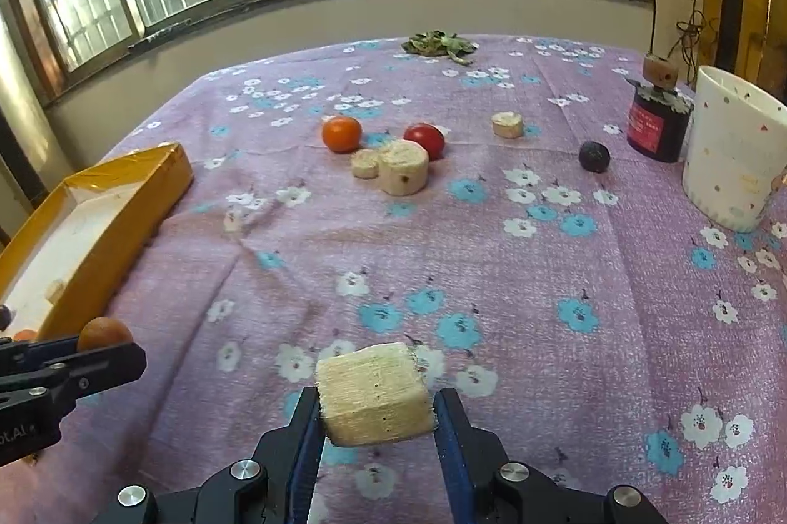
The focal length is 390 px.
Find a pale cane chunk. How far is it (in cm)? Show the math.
Position in the image: (372, 390)
Endpoints: (321, 409), (425, 383)
Span in the image = √((425 − 321)² + (409 − 383)²) = 107 px
True span ≈ 3.2 cm
Depth = focal length × true span / span in the image = 390 × 3.2 / 107 = 11.7 cm
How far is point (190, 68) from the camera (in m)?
1.215
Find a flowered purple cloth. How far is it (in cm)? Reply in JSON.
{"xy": [626, 340], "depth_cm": 16.5}
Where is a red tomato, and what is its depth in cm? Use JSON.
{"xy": [428, 137], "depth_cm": 27.3}
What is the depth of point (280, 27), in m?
1.086
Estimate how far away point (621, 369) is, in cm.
15.5
